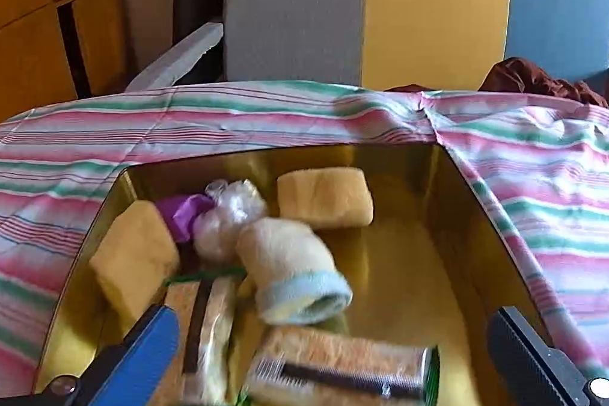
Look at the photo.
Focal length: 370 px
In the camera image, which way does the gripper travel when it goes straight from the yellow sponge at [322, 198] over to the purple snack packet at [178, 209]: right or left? Left.
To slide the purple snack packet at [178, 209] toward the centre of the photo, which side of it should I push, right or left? Left.
